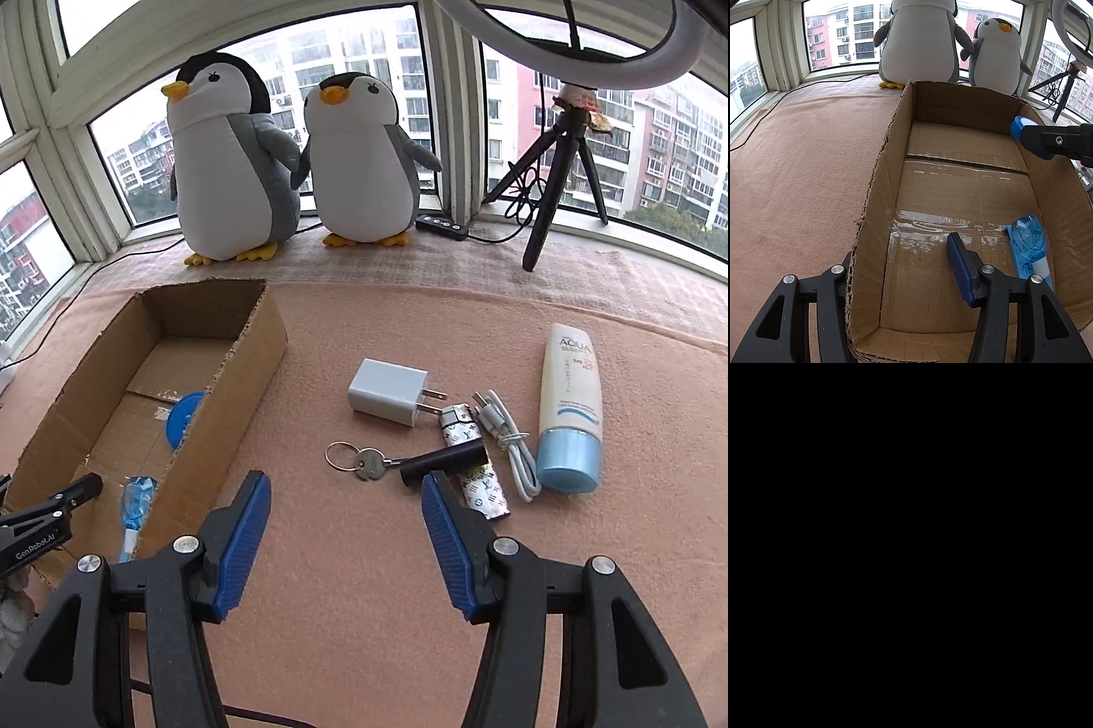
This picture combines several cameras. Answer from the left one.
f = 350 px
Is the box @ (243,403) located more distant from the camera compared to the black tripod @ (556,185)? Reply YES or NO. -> NO
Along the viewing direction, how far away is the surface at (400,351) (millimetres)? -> 277 millimetres
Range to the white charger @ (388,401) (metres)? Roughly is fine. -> 0.22 metres
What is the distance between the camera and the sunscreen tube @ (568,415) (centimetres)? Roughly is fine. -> 19 centimetres
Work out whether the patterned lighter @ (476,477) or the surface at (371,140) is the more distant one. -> the surface at (371,140)
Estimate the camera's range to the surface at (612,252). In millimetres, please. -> 354 millimetres
